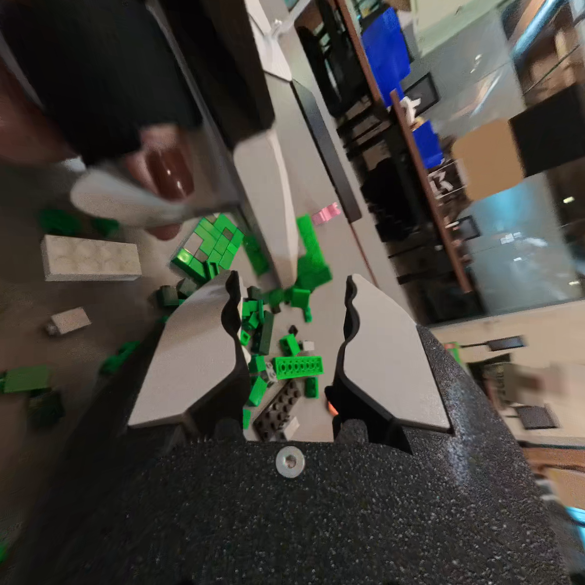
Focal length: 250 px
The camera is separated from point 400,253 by 241.9 centimeters.
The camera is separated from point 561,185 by 269.7 centimeters.
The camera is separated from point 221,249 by 17.0 centimeters.
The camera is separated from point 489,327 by 350.0 centimeters.
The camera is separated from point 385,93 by 143.1 centimeters.
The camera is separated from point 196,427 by 6.3 centimeters.
